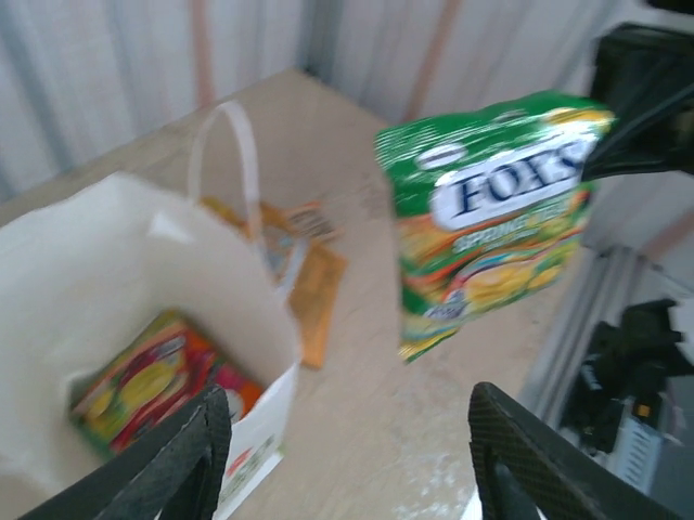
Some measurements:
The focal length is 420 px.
What's the depth to the surface at column 544, row 167?
(1) 0.219 m
(2) 0.581 m
(3) 0.357 m
1
Is the surface at column 453, row 391 at a shallower depth than the surface at column 358, row 129?
(1) No
(2) Yes
2
From the viewpoint of this shot, is the surface at column 471, row 340 under 1 m away?
(1) No
(2) Yes
2
How far away does the surface at column 136, row 171 sit from the point where this was shot?
(1) 0.655 m
(2) 0.951 m
1
What distance is the surface at column 174, row 105 from the camera at?
(1) 0.723 m
(2) 1.079 m
1
Find the depth of the surface at column 257, row 221.
(1) 0.297 m
(2) 0.612 m
(3) 1.261 m
(4) 2.602 m
2
